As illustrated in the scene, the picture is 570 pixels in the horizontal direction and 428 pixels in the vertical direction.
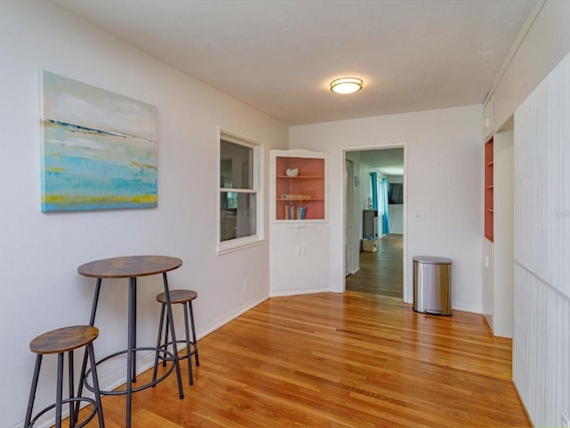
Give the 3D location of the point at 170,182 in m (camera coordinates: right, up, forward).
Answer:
(-1.02, 0.28, 2.73)

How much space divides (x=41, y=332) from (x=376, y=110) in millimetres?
4107

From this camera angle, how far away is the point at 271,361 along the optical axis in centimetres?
264

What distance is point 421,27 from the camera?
7.18 ft

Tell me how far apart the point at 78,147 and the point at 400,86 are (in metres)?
3.01

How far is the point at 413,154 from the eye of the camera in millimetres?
4258

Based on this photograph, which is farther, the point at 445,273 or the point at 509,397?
the point at 445,273

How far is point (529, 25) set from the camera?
2102 millimetres

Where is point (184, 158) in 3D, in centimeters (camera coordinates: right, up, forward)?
(-95, 52, 289)

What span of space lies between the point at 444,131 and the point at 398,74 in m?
1.51

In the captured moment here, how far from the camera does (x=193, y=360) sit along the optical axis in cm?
265

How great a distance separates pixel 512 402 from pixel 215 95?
359cm

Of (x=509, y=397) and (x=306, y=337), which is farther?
(x=306, y=337)

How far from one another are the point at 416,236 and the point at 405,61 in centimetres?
233

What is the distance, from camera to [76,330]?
1692 mm

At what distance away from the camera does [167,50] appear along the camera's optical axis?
244 centimetres

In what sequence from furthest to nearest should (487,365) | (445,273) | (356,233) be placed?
(356,233) > (445,273) > (487,365)

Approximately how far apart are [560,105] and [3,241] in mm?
2892

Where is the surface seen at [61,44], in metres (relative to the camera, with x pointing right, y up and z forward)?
(-1.39, 1.05, 1.87)

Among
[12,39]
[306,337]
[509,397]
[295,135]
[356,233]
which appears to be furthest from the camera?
[356,233]

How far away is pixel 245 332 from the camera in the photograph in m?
3.25

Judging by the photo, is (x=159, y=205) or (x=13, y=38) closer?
(x=13, y=38)

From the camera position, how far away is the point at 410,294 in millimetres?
4256
